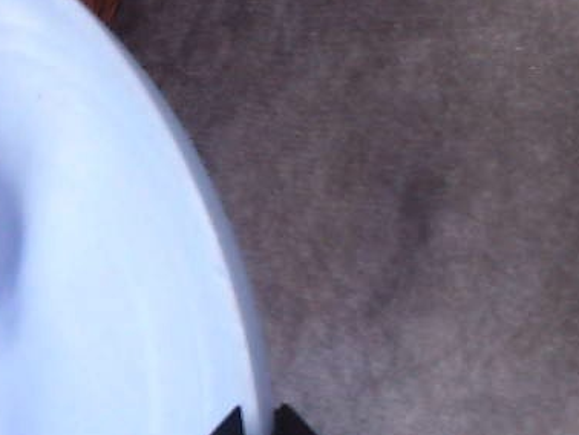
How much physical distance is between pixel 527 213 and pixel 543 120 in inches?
1.07

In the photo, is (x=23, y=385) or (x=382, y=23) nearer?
(x=23, y=385)

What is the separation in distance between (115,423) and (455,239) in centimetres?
11.6

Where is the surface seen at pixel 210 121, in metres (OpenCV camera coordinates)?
(-0.031, -0.038, 0.274)

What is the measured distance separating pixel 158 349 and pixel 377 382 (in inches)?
4.00

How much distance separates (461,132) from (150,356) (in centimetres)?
12.5

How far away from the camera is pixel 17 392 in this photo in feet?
0.56

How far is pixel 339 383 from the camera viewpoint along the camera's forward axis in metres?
0.23

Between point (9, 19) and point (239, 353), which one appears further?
point (9, 19)

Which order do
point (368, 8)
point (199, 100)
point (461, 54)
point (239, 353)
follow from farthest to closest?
point (199, 100) > point (368, 8) > point (461, 54) > point (239, 353)

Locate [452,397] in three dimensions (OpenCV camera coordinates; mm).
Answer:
(49, 54, 207)

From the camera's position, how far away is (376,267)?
8.92 inches

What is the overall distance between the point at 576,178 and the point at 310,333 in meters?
0.10

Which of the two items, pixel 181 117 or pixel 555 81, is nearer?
pixel 555 81

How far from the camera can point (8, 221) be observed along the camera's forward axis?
0.17 metres

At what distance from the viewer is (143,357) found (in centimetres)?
14.3

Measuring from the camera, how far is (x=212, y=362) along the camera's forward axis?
12.9 cm

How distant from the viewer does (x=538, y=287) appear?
0.20 metres

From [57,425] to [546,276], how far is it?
5.39 inches

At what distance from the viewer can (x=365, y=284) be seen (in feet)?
0.75

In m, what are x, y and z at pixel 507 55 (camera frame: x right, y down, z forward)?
(0.065, -0.048, 0.214)

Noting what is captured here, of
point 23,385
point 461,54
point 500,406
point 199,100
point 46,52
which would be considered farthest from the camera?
point 199,100

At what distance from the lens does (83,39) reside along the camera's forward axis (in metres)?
0.13
